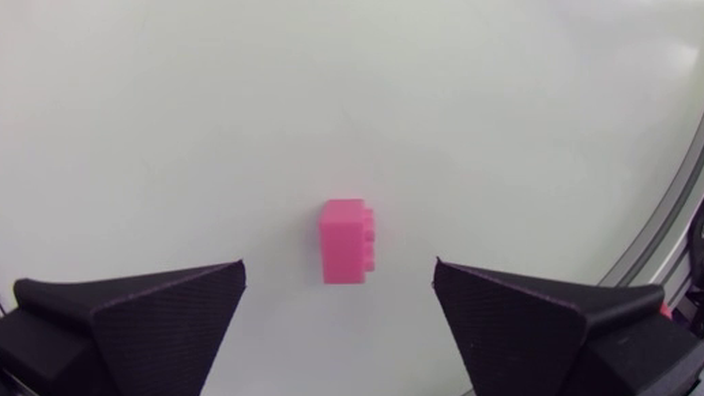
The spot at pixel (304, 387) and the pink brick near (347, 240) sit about 15.5cm from each other.
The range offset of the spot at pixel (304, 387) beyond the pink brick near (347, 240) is 7.5cm.
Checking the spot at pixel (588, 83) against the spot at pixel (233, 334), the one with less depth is the spot at pixel (588, 83).
